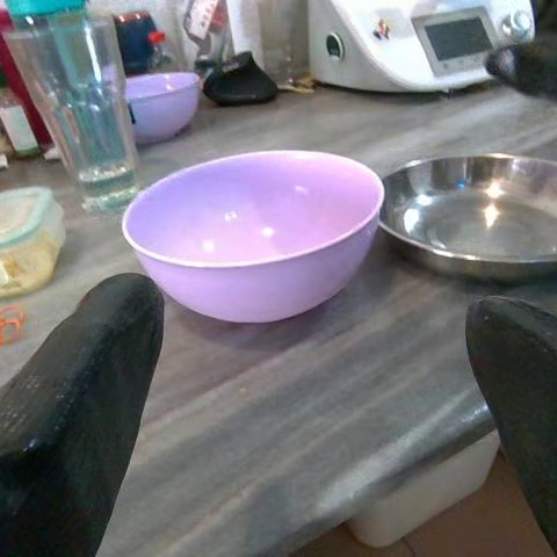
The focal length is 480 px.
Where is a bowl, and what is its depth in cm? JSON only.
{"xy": [253, 237], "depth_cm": 31.5}
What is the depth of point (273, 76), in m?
0.756
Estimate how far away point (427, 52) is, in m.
0.596
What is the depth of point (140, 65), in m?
0.640
